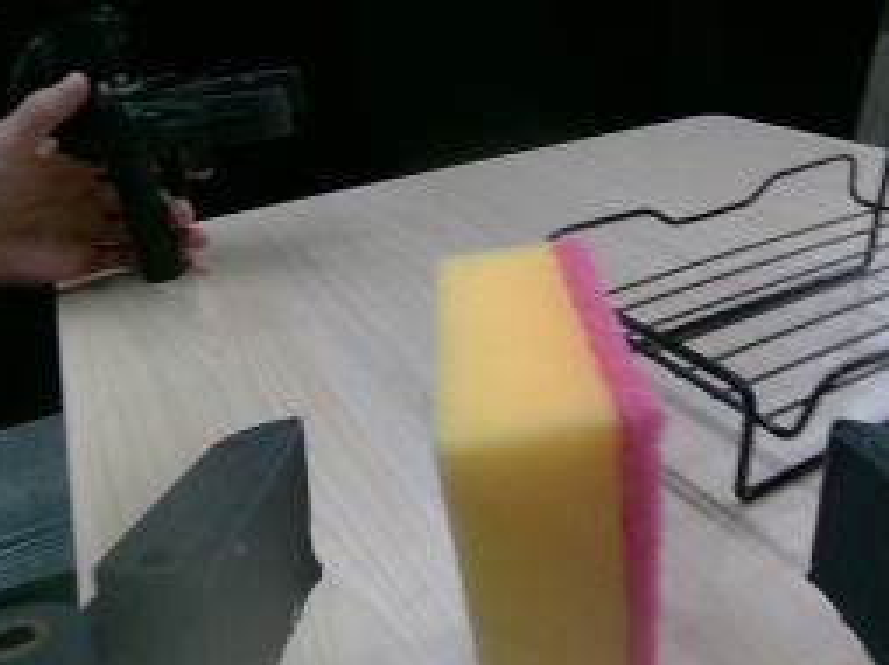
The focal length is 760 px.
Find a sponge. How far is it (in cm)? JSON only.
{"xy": [544, 400], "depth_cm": 10.5}
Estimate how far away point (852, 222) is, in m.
0.458
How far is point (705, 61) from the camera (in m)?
1.120
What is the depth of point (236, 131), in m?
0.388
